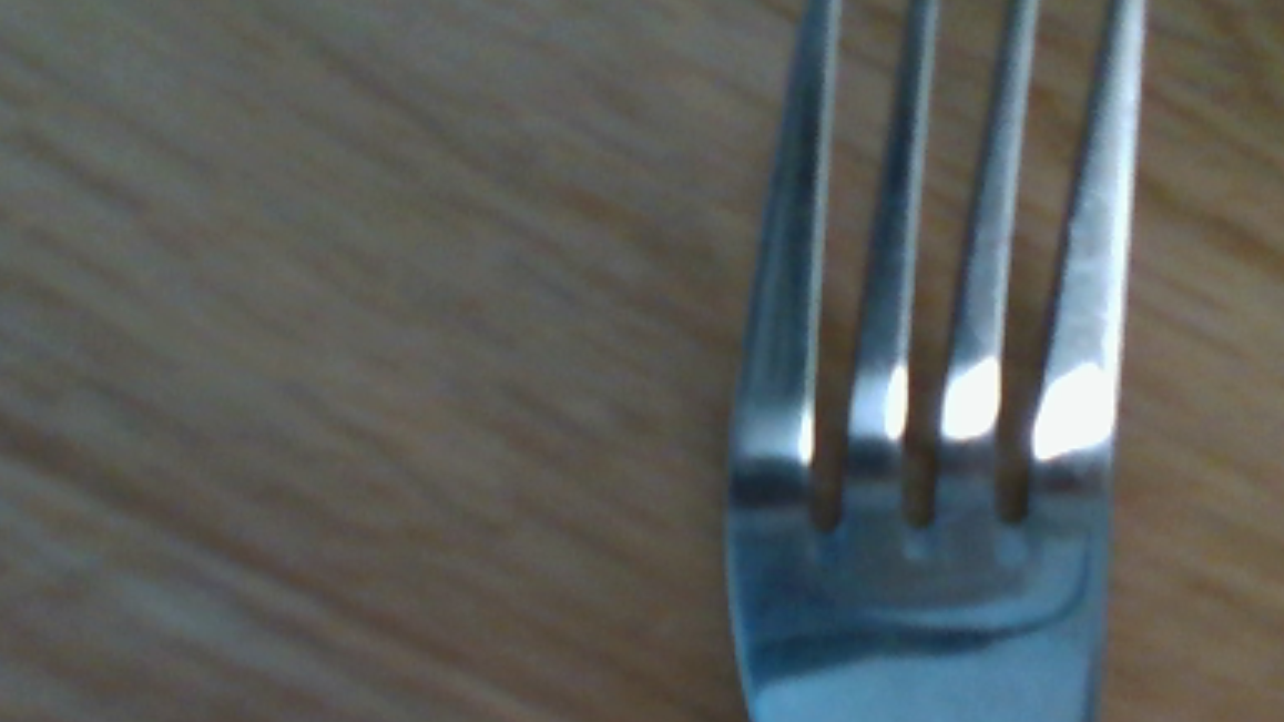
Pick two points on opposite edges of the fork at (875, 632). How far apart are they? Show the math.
Actual span: about 2.5 cm
Edges: (733, 624), (1101, 646)
Apparent span = sqrt((1101 - 733)^2 + (646 - 624)^2) = 369 px
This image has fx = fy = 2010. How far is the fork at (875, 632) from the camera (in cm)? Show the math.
Distance = focal length * actual span / apparent span = 2010 * 2.5 / 369 = 13.6 cm
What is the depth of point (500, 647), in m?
0.14
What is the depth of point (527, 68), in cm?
14.4
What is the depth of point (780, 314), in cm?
14.2
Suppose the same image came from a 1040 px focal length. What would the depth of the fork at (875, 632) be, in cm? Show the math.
Distance = focal length * actual span / apparent span = 1040 * 2.5 / 369 = 7.0 cm
